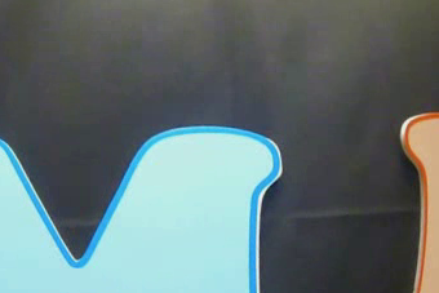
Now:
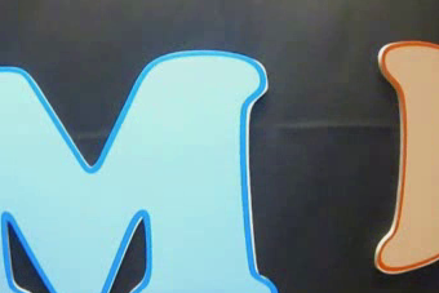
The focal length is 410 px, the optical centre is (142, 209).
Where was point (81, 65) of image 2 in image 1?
[73, 134]
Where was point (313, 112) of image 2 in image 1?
[329, 198]
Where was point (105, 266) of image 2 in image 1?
out of view
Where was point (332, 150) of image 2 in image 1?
[348, 238]
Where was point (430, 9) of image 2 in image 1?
out of view
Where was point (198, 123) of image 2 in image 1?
[202, 210]
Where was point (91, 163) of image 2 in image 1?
[76, 255]
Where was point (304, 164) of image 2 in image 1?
[317, 255]
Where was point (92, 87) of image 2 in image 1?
[82, 163]
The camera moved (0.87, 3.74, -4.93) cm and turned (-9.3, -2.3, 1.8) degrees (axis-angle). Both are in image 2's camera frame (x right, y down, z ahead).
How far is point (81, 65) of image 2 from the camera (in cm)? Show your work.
Match in image 1: (73, 134)
Lens distortion: too large to triangulate
Depth by eye ≈ 37.6 cm
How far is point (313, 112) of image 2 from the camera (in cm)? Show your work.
Match in image 1: (329, 198)
Lens distortion: too large to triangulate
Depth by eye ≈ 38.0 cm
